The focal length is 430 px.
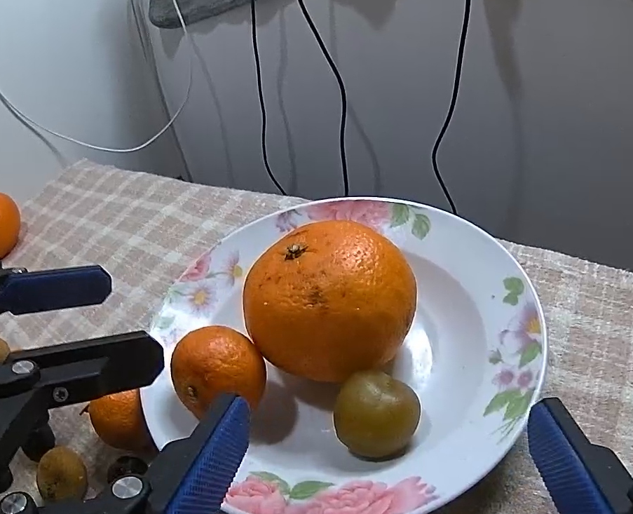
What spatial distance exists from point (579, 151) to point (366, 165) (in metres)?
0.24

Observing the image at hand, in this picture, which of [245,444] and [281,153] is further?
[281,153]

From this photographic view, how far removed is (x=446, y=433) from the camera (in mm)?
146

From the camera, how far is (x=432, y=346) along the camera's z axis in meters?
0.19

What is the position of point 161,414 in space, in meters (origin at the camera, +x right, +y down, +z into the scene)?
(-0.066, 0.063, 0.161)

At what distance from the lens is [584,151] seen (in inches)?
13.16

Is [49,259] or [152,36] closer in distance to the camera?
[49,259]

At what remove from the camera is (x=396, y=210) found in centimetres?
23.3

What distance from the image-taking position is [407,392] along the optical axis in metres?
0.15

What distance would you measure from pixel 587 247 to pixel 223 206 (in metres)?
0.36

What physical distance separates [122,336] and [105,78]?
20.29 inches

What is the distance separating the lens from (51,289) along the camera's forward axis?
6.93 inches

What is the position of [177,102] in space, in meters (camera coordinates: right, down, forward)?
(-0.208, -0.225, 0.584)

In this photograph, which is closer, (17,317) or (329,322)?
(329,322)

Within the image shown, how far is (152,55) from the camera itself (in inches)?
21.45

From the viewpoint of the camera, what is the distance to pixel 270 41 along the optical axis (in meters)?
0.44

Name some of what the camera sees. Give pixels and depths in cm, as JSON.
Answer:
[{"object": "small mandarin", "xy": [219, 371], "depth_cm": 15.1}, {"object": "brown longan", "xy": [62, 472], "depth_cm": 15.7}, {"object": "floral white plate", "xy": [474, 294], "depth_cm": 19.1}, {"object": "greenish-brown fruit", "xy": [376, 414], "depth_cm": 14.4}]

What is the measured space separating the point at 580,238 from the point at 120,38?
2.058ft
